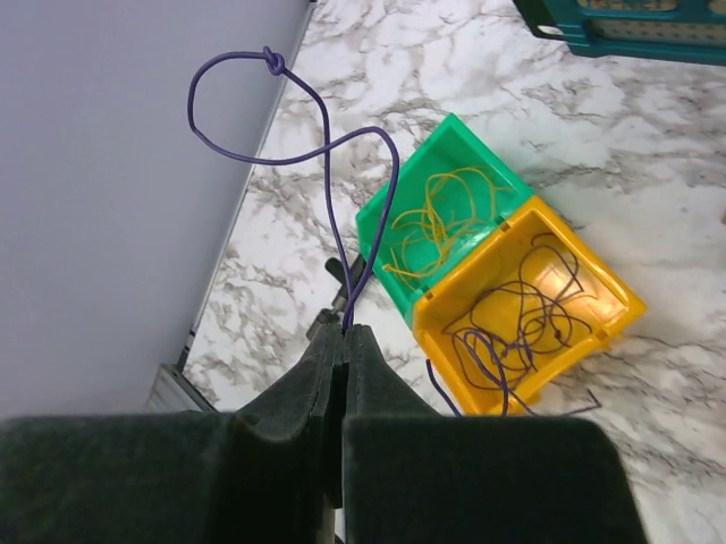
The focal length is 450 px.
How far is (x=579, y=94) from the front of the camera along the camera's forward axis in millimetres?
429

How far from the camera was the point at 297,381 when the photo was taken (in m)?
0.093

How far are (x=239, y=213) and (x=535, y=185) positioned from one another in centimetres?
47.7

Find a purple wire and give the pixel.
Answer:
(330,205)

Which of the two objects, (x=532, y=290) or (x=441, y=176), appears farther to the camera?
(x=441, y=176)

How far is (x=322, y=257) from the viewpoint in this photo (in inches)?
23.65

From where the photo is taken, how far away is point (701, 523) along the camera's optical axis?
324 millimetres

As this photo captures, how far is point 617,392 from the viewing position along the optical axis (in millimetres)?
369

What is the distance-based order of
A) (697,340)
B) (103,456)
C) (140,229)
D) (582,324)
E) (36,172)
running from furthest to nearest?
(140,229)
(36,172)
(582,324)
(697,340)
(103,456)

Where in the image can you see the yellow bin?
(622, 308)

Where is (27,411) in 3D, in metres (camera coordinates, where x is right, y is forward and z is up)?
(-0.510, 0.664, -0.208)

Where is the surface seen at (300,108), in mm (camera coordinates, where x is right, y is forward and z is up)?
(-102, 684, 256)

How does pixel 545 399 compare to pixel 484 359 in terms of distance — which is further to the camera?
pixel 484 359

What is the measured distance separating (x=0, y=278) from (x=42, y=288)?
0.050 m

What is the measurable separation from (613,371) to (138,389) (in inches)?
29.26

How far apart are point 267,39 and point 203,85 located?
13.9cm

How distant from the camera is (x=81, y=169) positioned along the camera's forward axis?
607 mm

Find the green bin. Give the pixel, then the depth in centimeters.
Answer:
(488,153), 38.8 centimeters

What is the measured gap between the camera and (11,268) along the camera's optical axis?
58.8 cm

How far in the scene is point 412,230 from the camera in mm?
500
